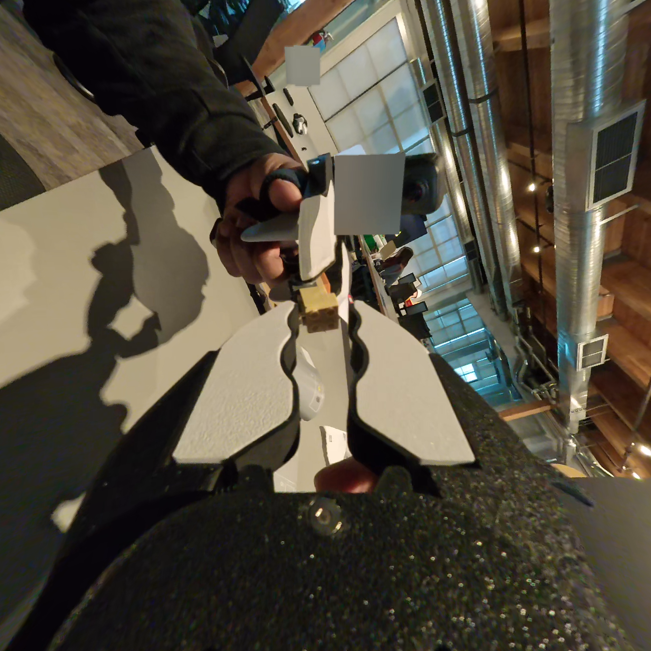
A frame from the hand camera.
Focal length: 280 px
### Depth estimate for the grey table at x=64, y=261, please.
It's roughly 21.9 cm from the lens.

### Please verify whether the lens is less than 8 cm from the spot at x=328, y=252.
Nope.

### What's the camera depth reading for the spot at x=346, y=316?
About 32.8 cm from the camera.

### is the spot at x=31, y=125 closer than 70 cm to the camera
Nope.

